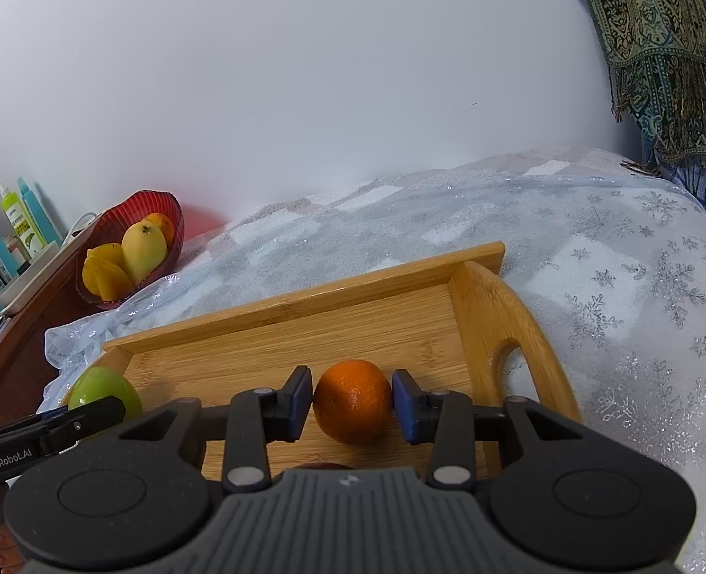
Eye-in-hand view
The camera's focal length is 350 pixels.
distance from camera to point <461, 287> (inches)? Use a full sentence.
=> From where the picture was taken, point <461, 287> is about 8.2 inches away.
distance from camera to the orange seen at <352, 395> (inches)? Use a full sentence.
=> From where the picture was taken, the orange seen at <352, 395> is about 5.2 inches away.
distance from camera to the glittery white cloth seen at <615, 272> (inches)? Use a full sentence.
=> From where the picture was taken, the glittery white cloth seen at <615, 272> is about 7.6 inches away.
